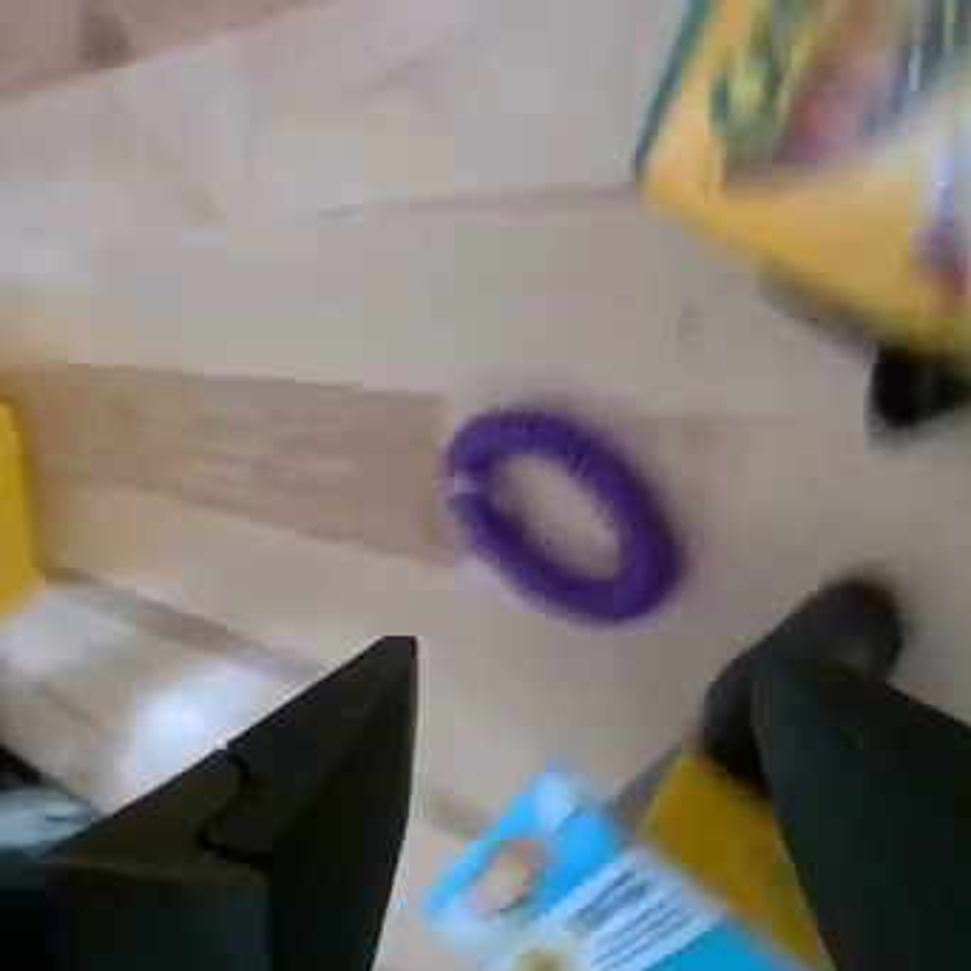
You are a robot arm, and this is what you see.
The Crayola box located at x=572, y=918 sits 18.0 cm from the camera.
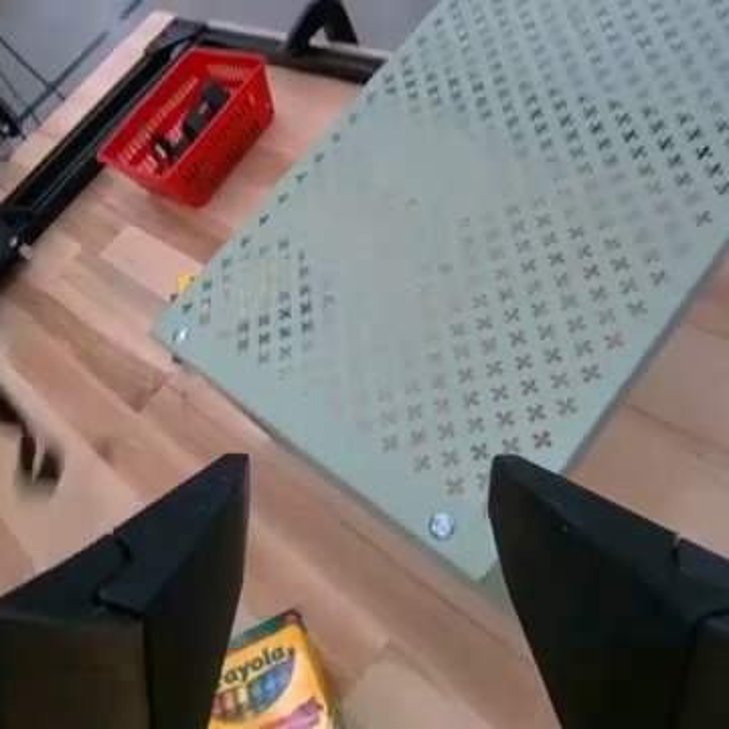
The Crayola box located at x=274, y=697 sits 33.5 cm from the camera.
